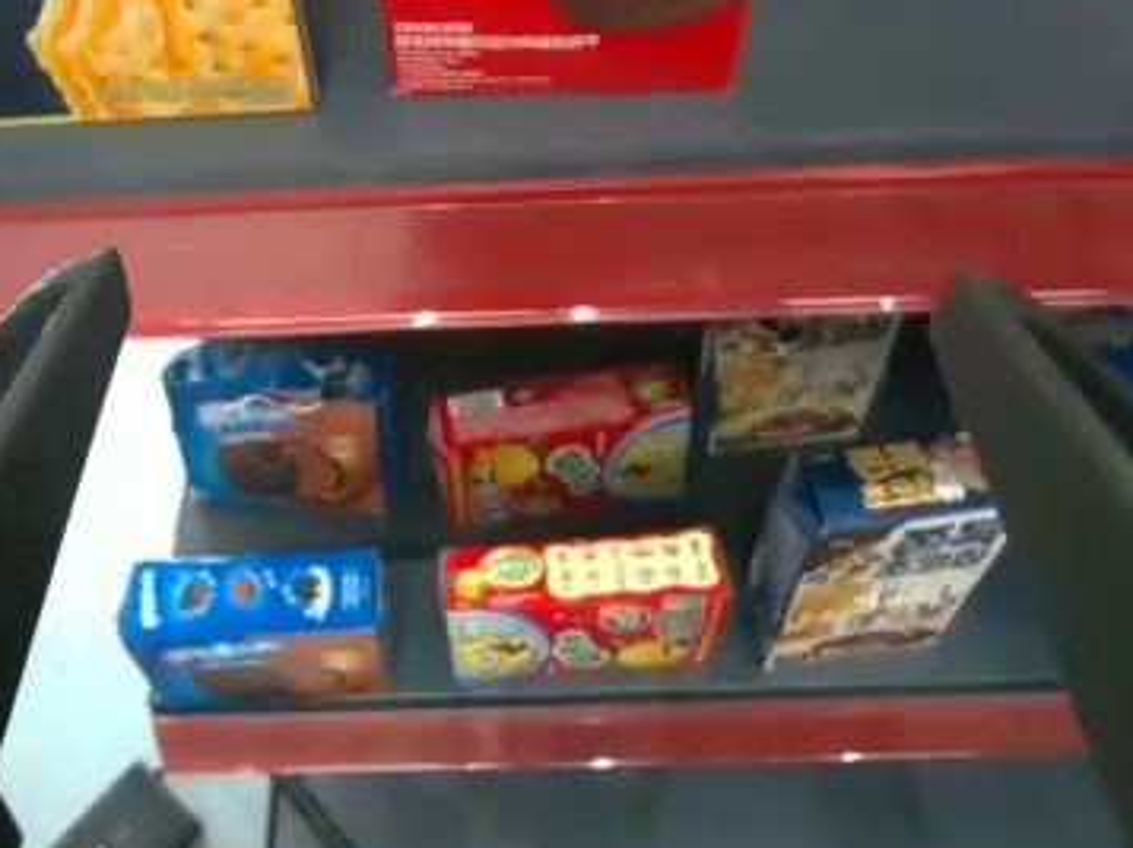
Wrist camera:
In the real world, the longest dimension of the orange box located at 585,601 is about 6 inches.
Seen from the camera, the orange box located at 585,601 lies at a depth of 21 inches.
